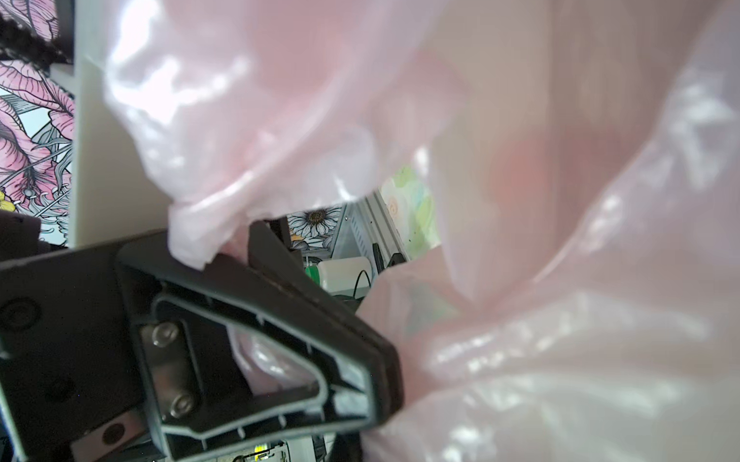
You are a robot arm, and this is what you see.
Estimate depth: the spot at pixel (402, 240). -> Maybe 461 mm.
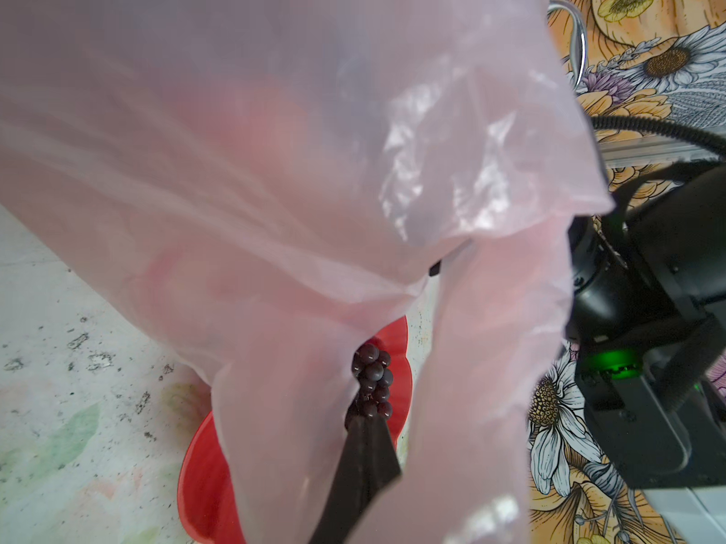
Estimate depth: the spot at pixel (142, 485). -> Maybe 205 mm.
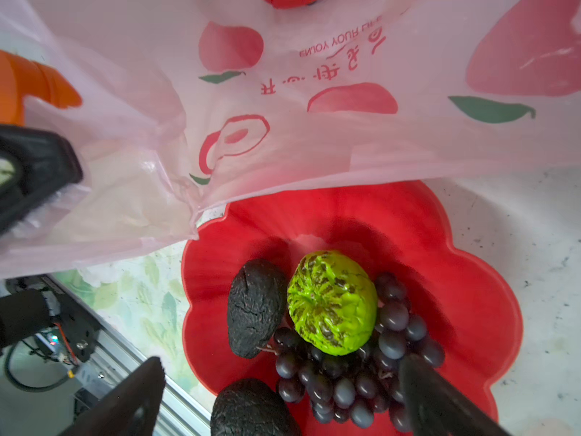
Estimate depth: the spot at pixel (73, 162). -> Maybe 86 mm.
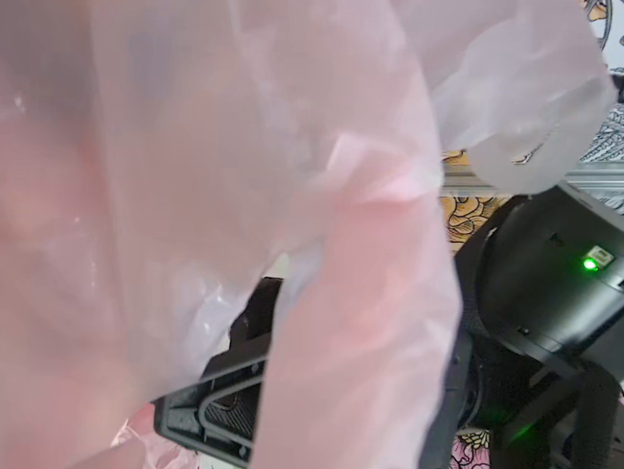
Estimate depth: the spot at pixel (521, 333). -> Maybe 232 mm.
